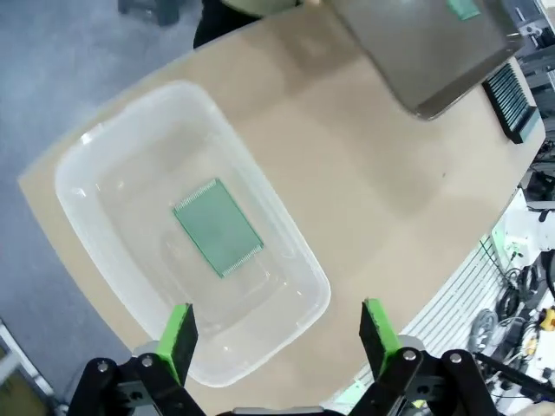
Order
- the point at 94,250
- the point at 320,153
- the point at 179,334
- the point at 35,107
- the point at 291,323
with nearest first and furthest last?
the point at 179,334
the point at 94,250
the point at 291,323
the point at 320,153
the point at 35,107

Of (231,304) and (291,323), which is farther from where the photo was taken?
(231,304)

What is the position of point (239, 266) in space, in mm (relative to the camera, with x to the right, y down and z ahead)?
(-56, 79, 444)

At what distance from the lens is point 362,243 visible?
503 millimetres

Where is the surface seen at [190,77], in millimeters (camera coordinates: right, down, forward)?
(-129, -196, 418)

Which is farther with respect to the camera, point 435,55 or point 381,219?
point 381,219

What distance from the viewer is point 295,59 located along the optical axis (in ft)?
1.52

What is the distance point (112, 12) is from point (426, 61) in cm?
145.1

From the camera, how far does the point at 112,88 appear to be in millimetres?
1132

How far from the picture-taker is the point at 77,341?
3.671ft

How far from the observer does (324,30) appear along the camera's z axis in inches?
18.89

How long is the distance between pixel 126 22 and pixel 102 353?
150.8cm

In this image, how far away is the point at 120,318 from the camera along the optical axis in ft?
1.30

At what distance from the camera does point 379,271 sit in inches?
20.25

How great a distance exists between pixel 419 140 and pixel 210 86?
38.5cm

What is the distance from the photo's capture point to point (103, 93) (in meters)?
1.12

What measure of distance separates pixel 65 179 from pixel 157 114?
0.447 ft

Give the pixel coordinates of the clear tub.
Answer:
(129,155)
